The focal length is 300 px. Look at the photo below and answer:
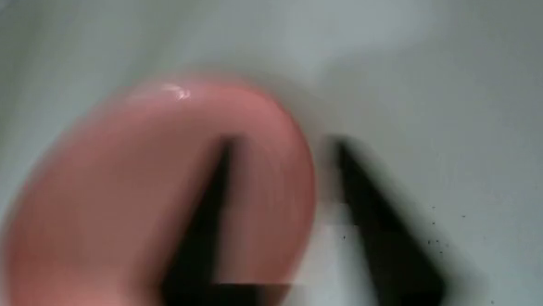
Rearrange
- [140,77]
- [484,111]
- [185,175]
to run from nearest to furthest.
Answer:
1. [484,111]
2. [185,175]
3. [140,77]

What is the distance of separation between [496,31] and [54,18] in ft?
1.443

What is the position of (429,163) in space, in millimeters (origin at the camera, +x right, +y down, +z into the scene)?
(72, 5, 140)

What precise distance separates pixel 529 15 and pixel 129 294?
249 mm

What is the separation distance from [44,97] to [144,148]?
16.3 cm

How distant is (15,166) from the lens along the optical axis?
0.244 m

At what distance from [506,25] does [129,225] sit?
232 mm

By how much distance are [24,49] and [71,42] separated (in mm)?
82

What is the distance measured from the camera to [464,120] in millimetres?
140

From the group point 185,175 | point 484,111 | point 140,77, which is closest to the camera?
point 484,111

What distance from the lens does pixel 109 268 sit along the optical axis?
0.163 metres

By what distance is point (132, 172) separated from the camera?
0.631 ft

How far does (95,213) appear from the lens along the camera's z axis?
184 millimetres

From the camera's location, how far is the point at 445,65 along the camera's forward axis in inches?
6.11

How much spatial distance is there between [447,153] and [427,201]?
0.079 feet

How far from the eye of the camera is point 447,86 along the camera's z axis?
14.9 cm

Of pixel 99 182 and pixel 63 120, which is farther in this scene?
pixel 63 120

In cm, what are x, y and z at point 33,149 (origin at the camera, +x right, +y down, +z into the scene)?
(-20.0, -0.3, 24.6)

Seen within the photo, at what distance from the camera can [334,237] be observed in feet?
0.454

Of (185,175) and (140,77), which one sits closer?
(185,175)

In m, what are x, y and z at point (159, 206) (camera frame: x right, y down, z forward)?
(-0.066, 0.032, 0.176)

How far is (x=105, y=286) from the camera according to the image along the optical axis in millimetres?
158
